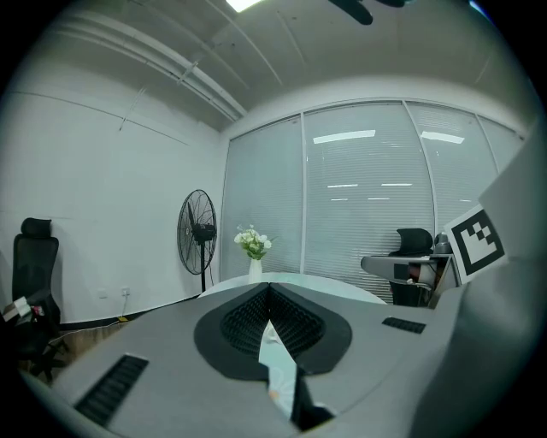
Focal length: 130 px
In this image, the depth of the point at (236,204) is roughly 5 ft.
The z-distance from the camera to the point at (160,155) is 4 ft.
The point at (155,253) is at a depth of 4 ft.
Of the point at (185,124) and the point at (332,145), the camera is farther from the point at (185,124).
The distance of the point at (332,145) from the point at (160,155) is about 6 ft.
